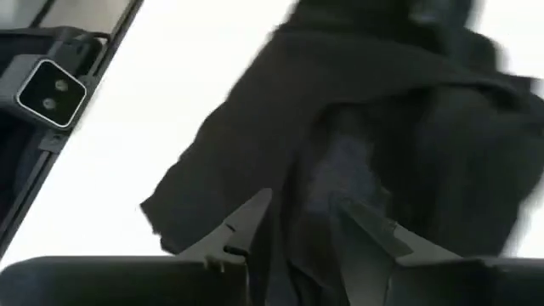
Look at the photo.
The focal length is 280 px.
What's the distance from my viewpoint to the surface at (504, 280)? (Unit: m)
0.034 m
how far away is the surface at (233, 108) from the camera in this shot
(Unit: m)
0.234 m
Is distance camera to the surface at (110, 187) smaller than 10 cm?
no
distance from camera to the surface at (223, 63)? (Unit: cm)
25.8 cm
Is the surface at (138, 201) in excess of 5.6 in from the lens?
yes
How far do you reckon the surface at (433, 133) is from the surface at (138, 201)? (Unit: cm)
22.2 cm
